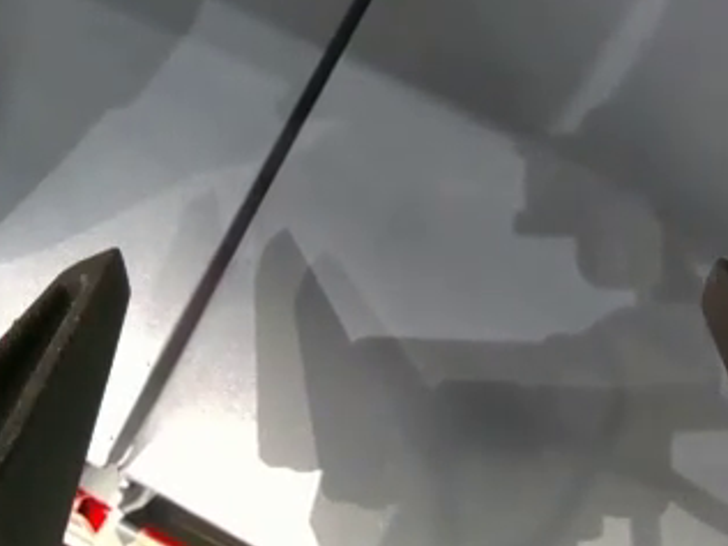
* **nearer of the surface at x=77, y=335 and the surface at x=358, y=26:** the surface at x=77, y=335
* **the surface at x=42, y=74 distance to camera:** 21 centimetres
* **the surface at x=118, y=155 distance from lens:** 20 centimetres
* **spatial distance the surface at x=77, y=335 to the surface at x=56, y=249:** 11 centimetres
* **distance camera to the surface at x=95, y=127:** 21 centimetres
* **3D dist the surface at x=118, y=155 to the surface at x=648, y=335:** 15 centimetres
* **the surface at x=648, y=335 depth (from camera):** 19 centimetres
* **measured depth of the surface at x=56, y=249:** 20 centimetres
